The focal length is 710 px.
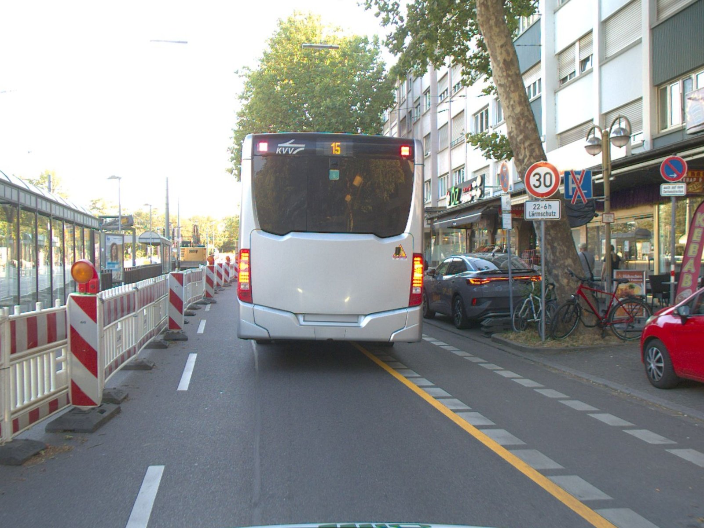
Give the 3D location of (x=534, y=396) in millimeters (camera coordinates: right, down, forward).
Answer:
(2117, 1465, 8298)

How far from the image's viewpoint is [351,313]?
924 centimetres

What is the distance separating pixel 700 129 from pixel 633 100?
702cm

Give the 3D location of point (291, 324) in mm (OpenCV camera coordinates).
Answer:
(-782, 738, 9159)

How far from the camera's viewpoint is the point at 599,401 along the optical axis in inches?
317

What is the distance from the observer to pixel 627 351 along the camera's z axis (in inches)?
446

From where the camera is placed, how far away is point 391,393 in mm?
8294

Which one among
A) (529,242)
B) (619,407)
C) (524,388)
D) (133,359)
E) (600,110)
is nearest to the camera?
(619,407)

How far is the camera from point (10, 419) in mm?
5399

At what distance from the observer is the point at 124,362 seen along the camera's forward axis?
348 inches

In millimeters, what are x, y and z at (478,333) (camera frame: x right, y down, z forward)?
(2629, 1381, 14872)

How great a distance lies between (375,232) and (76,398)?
4243mm

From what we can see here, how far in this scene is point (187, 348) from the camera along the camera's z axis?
38.7 feet

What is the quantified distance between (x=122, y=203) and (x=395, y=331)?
2297 cm

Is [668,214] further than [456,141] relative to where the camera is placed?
No

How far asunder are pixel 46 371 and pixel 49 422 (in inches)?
18.8

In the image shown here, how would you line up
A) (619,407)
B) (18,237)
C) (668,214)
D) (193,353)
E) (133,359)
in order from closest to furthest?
1. (619,407)
2. (133,359)
3. (193,353)
4. (18,237)
5. (668,214)

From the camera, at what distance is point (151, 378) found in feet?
29.6

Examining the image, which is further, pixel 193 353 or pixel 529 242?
pixel 529 242

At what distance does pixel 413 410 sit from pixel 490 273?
8.10 meters

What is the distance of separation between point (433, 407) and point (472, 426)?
853 millimetres

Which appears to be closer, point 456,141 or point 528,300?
point 528,300

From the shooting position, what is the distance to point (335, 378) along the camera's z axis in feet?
30.4
